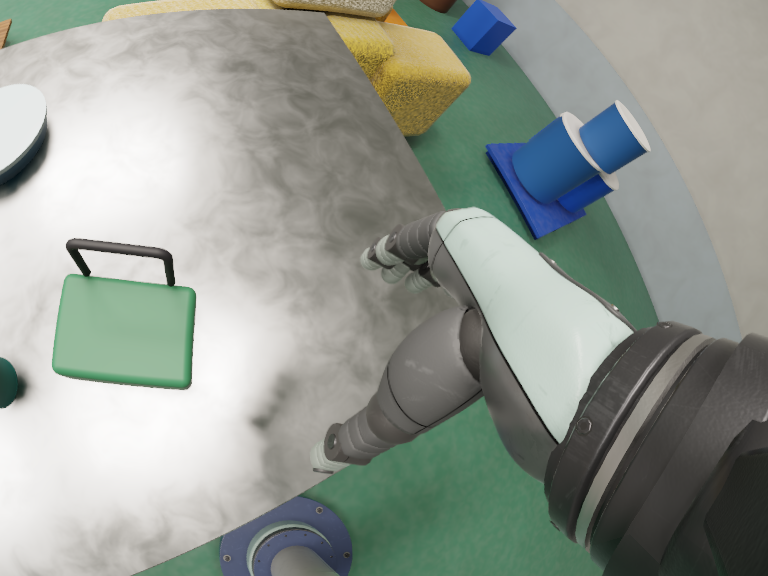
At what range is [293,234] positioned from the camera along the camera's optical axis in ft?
1.64

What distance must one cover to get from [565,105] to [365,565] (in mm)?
4285

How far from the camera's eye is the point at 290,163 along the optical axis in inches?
21.09

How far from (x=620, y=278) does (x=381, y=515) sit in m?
2.94

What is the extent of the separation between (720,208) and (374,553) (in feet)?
12.78

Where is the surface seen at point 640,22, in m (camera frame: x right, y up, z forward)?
(2.518, 2.606, 2.258)

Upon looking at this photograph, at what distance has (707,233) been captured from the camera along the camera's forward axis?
8.315ft

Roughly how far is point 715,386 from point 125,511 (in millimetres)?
479

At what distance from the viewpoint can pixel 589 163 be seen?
72.51 inches

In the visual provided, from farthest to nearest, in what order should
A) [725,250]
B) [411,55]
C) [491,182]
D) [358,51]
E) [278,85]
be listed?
[725,250], [491,182], [411,55], [358,51], [278,85]

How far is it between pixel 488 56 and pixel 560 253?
2.28 m

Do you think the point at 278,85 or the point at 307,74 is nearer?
the point at 278,85

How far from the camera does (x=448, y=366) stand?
9.7 centimetres

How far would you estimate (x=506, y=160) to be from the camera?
2.25 metres

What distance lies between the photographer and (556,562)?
1.55 meters

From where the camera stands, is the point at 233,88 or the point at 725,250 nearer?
the point at 233,88

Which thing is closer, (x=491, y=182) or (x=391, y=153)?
(x=391, y=153)

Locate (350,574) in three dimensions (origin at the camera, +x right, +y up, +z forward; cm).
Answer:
(-12.8, -109.1, 108.5)

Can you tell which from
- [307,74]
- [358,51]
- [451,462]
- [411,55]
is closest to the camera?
[307,74]

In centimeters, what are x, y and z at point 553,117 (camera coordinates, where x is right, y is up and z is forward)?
(185.4, 186.5, 338.9)

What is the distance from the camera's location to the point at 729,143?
81.80 inches

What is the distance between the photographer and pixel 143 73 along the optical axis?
44.9 centimetres

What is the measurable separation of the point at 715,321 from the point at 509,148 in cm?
288.7
